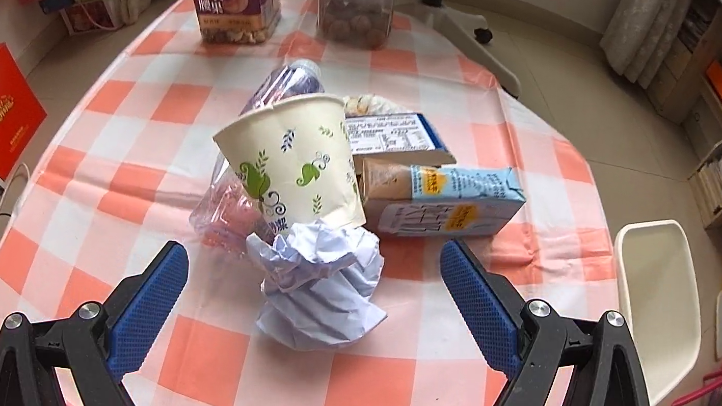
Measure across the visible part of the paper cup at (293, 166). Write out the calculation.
Physical size ≈ 6.6 cm
Edges: (239, 177), (351, 156)
Size in the image = √((351 − 239)² + (177 − 156)²) = 114 px
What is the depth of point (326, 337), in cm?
15.3
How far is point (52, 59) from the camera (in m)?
0.89
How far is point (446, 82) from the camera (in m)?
0.33
